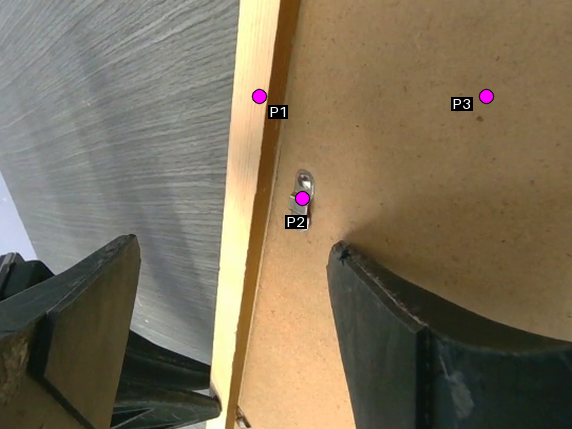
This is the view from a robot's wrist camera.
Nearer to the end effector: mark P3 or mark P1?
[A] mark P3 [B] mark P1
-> [B] mark P1
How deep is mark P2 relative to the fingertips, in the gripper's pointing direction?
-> 18 millimetres.
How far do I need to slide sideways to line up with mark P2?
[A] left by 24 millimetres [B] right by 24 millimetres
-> [B] right by 24 millimetres
